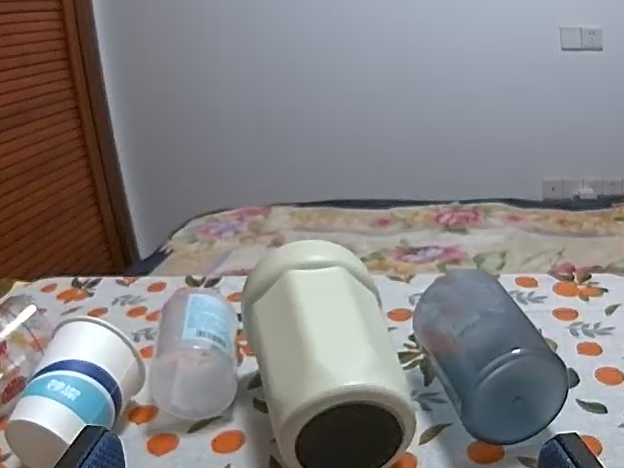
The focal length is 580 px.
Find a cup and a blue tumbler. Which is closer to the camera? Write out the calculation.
Cup: pixel (89, 372), depth ≈ 31.3 cm
Blue tumbler: pixel (498, 367), depth ≈ 27.7 cm
Comparison: 27.7 < 31.3
Answer: blue tumbler
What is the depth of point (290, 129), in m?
2.28
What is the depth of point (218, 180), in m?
2.43
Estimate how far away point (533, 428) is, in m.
0.29
